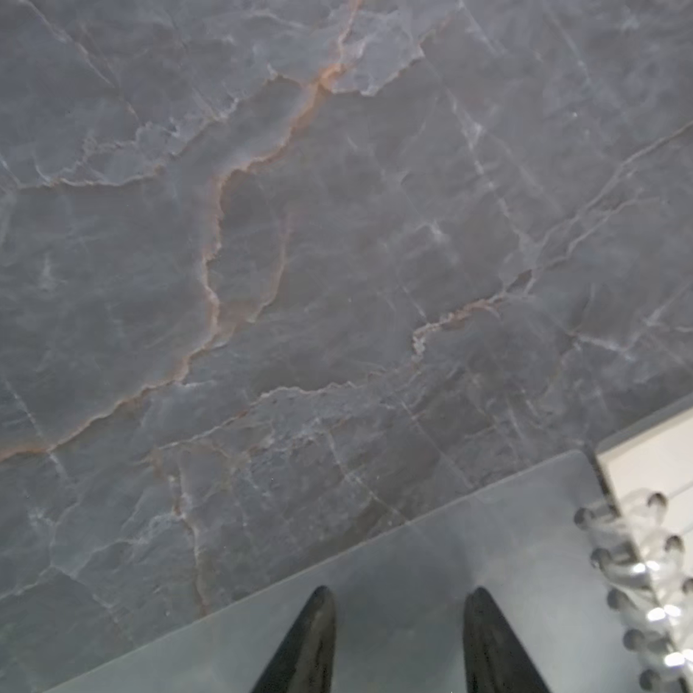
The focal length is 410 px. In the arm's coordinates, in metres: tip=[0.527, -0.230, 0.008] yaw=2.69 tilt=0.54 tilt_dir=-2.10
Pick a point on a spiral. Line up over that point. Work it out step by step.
Spiral: at (657, 606)
Where the gripper would land: (402, 595)
Error right in the picture ≈ 0.059 m
Error up in the picture ≈ -0.001 m
Picture right, in the arm's axes = (cos(yaw), sin(yaw)) = (cos(2.69), sin(2.69)) = (-0.900, 0.436)
Picture up, in the arm's axes = (-sin(yaw), cos(yaw)) = (-0.436, -0.900)
Move = error right * picture right + error up * picture up = 0.059 * (-0.900, 0.436) + (-0.001) * (-0.436, -0.900) = (-0.053, 0.027) m
Goal = tip + move = (0.527, -0.230) + (-0.053, 0.027) = (0.474, -0.203) m
Distance to move = sqrt((-0.053)^2 + 0.027^2) = 0.059 m
Lined up already (within 0.02 m)? 0.059 >= 0.02, so no
